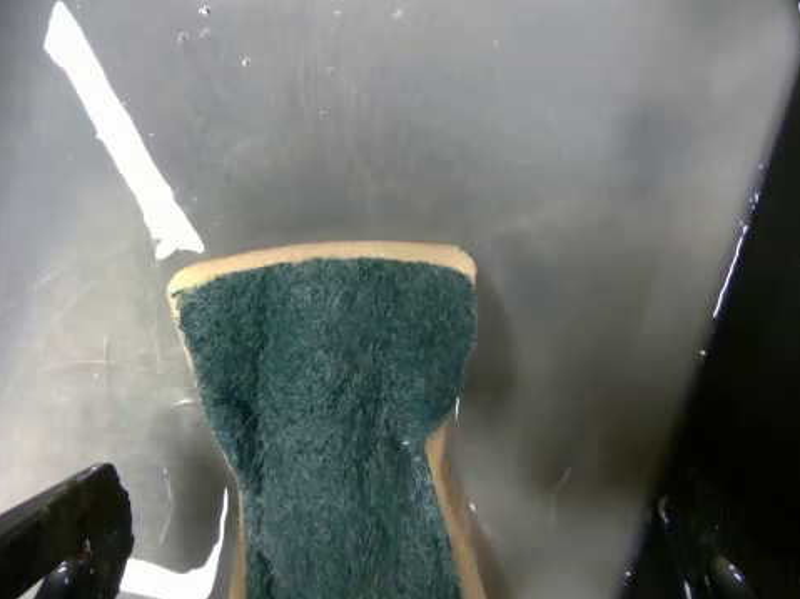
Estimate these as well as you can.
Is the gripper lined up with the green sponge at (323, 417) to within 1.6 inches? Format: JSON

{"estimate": true}

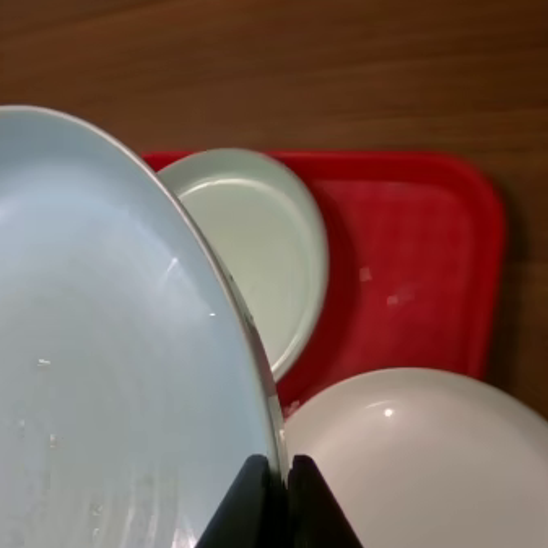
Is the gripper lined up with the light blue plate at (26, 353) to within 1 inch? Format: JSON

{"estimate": false}

